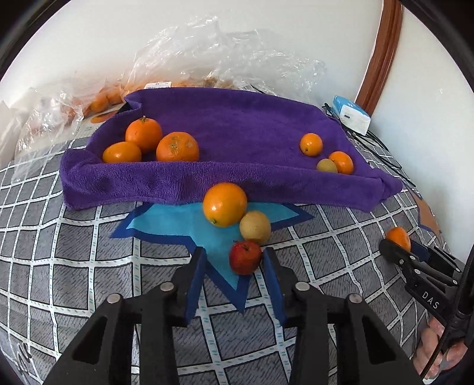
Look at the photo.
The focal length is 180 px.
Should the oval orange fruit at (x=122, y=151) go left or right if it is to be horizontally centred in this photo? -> Right
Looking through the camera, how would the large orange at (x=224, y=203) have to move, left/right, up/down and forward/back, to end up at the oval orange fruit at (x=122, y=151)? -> 9.5 centimeters to the left, then 4.8 centimeters up, then 1.1 centimeters forward
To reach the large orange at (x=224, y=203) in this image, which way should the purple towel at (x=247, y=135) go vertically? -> Down
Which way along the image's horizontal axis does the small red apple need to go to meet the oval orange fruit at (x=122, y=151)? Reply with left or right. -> Left
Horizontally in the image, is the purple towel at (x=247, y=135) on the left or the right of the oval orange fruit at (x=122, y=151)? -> Right
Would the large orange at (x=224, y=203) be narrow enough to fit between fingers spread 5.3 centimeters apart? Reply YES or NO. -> YES
